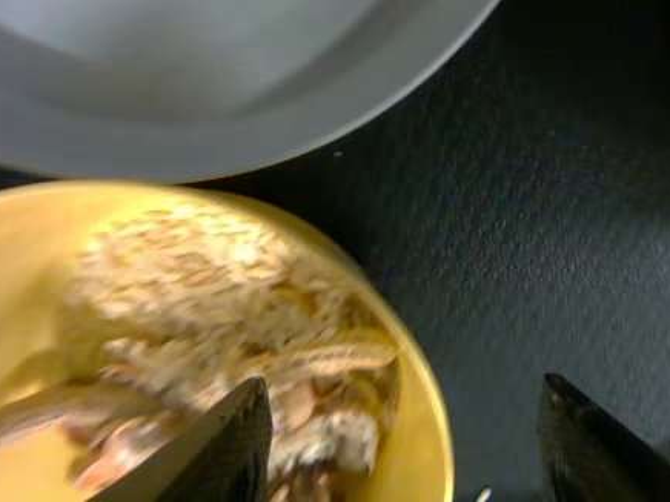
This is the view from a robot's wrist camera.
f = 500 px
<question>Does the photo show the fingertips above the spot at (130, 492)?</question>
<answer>yes</answer>
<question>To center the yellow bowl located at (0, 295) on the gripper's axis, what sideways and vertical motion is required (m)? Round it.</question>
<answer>0.09 to the left and 0.01 up</answer>
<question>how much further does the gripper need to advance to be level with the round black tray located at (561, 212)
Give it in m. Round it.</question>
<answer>0.05</answer>
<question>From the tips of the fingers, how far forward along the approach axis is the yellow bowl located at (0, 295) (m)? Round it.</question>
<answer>0.02</answer>
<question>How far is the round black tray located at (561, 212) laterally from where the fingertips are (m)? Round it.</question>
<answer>0.04 to the right</answer>
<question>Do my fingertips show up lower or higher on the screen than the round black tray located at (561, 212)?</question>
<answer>lower</answer>
